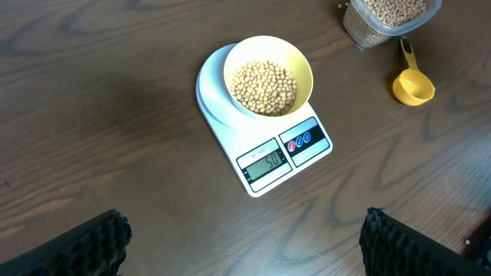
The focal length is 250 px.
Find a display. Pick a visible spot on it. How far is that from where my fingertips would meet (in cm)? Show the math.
Where the fingertips would meet: at (245, 226), depth: about 9.5 cm
Display: at (270, 162), depth: about 36.1 cm
Forward = object depth - fingertip depth = 36.1 - 9.5 = 26.6 cm
Right of the fingertips: about 3.4 cm
Down from the fingertips: about 0.1 cm
Distance = sqrt(forward^2 + right^2 + down^2) = sqrt(26.6^2 + 3.4^2 + 0.1^2) = 26.8 cm
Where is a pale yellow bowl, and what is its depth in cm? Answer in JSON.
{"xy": [263, 48], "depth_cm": 35.6}
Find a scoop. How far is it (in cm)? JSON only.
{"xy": [413, 87], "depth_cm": 43.8}
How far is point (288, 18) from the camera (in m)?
0.462
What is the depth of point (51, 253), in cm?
6.2
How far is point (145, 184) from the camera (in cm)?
34.4
